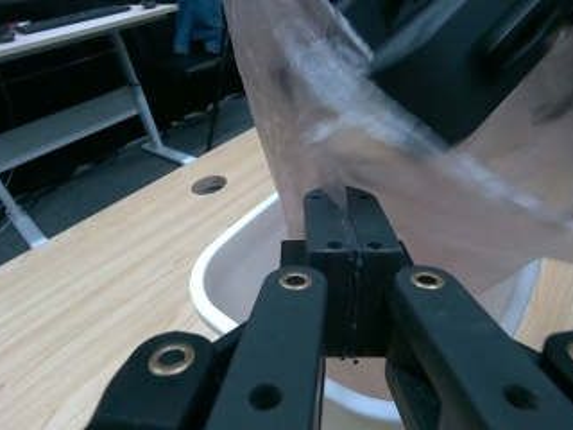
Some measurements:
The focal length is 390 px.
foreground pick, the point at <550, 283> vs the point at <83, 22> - the point at <550, 283>
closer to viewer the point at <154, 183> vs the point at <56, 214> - the point at <154, 183>
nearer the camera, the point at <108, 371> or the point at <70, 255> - the point at <108, 371>
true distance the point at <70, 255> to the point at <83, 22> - 1.544 meters
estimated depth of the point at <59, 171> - 2.018 meters
